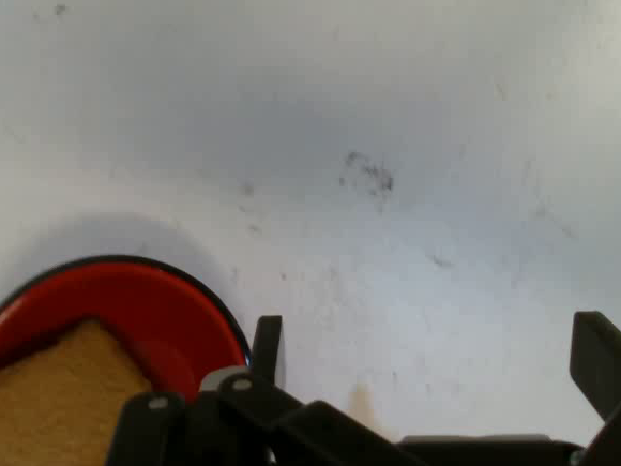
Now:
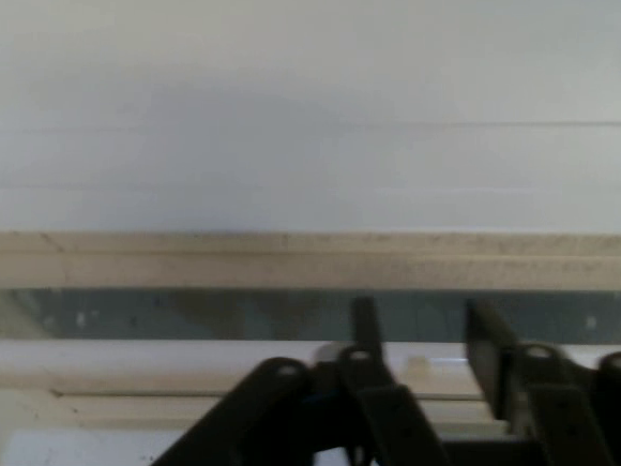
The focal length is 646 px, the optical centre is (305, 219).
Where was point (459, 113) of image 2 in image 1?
out of view
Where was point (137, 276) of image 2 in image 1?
out of view
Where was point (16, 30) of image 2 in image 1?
out of view
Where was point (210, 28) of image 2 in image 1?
out of view
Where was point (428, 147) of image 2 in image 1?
out of view
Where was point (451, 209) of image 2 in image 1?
out of view
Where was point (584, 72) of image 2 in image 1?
out of view
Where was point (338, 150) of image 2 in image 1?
out of view
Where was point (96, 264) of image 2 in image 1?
out of view
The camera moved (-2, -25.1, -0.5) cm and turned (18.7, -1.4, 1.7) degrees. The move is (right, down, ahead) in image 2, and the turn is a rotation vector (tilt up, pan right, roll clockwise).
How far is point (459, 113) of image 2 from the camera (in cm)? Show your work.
Match in image 1: out of view, so can't triangulate
Depth ≈ 28.1 cm
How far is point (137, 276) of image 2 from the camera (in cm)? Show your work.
Match in image 1: out of view, so can't triangulate
Depth ≈ 28.4 cm
